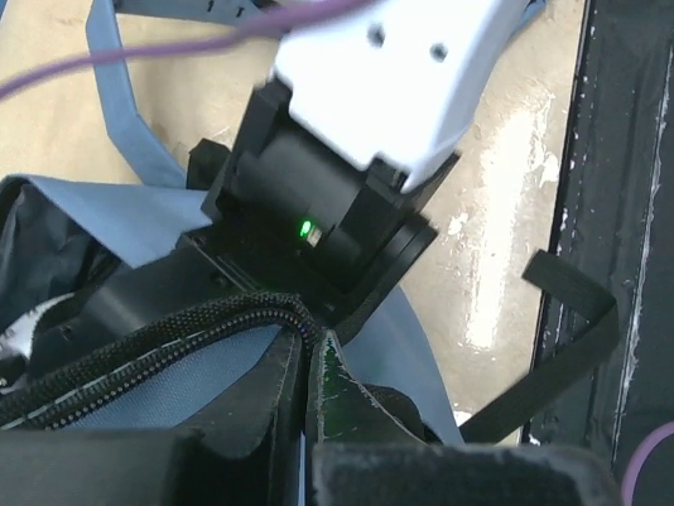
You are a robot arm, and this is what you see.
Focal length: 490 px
Question: The surface at <516, 396> vs the surface at <412, 203>, which is nearer the lens?
Answer: The surface at <412, 203>

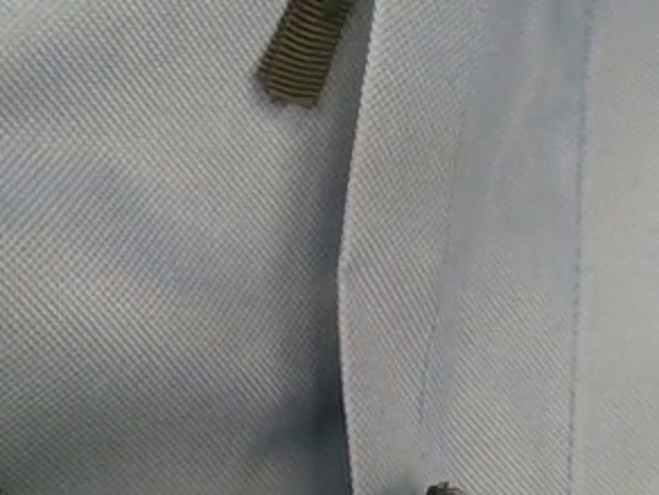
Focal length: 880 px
Question: The surface at <64, 224> vs the surface at <574, 57>, which is nearer the lens?
Answer: The surface at <64, 224>

